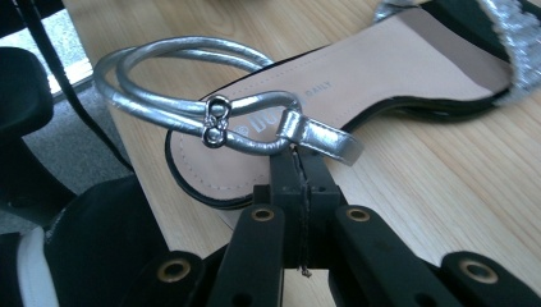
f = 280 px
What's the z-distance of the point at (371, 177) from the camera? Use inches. 6.2 in
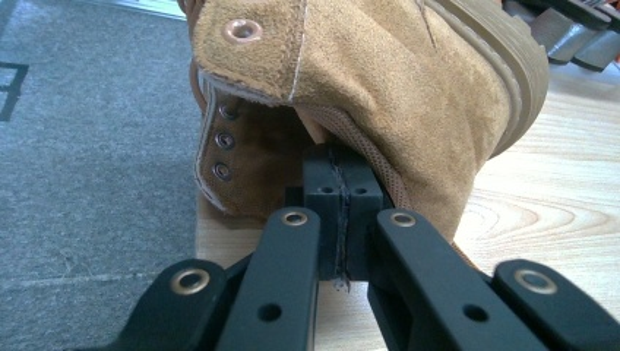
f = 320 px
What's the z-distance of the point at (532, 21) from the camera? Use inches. 13.6 in
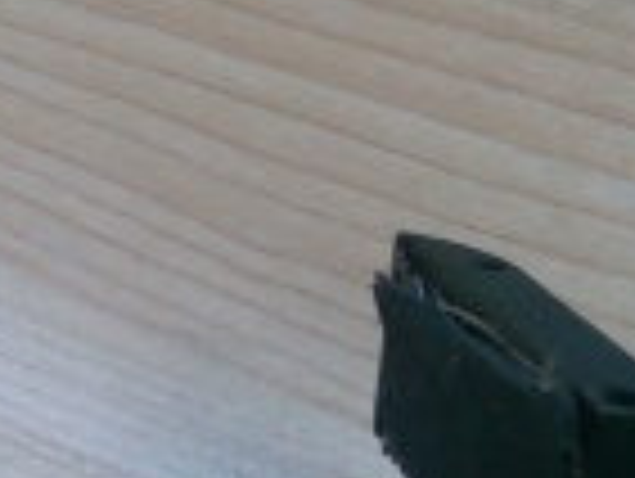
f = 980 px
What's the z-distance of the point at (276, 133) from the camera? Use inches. 6.5 in
